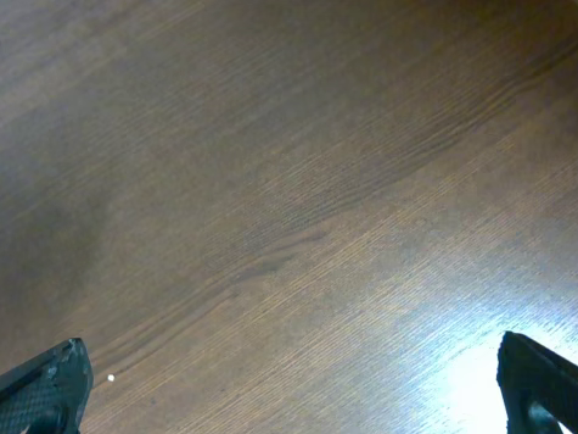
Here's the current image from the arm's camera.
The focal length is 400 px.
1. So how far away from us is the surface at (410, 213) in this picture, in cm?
Approximately 37.4 cm.
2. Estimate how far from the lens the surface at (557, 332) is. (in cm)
Approximately 35.1 cm.
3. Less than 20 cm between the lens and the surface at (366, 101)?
No.
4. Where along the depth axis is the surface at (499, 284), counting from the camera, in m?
Approximately 0.360 m.
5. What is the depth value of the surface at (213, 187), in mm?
Approximately 377 mm.
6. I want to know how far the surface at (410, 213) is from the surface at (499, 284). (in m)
Approximately 0.100 m.
